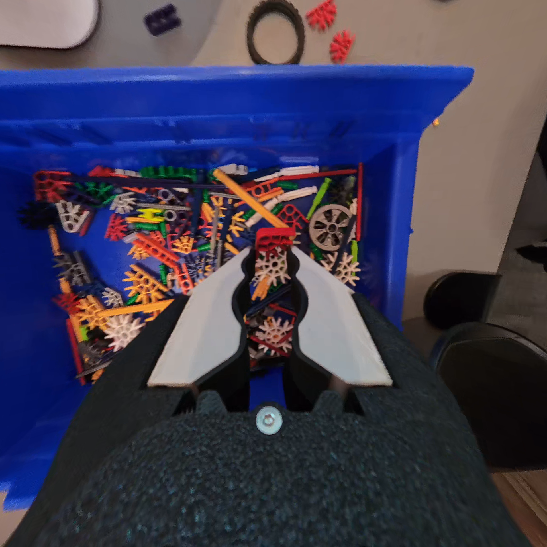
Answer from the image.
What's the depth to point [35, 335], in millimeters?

around 176 mm

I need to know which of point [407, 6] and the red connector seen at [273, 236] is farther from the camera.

point [407, 6]

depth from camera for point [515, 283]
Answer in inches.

around 39.8 in

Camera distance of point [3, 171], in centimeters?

around 15.9 cm

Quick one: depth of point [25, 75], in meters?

around 0.086 m

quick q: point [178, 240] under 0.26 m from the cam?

yes

